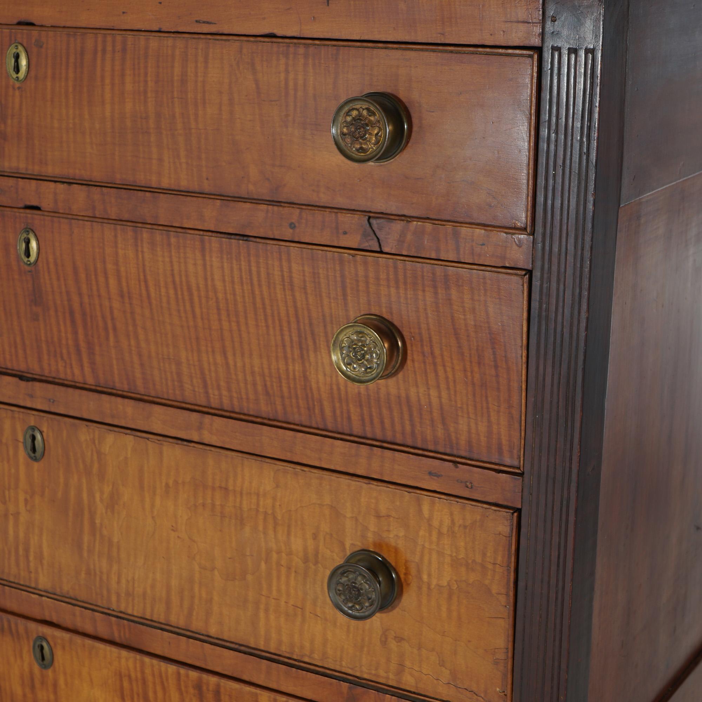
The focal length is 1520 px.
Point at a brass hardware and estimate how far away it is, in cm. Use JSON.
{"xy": [370, 127], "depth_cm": 88.6}
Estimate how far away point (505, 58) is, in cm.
85.8
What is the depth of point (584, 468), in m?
0.90
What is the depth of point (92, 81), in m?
0.98
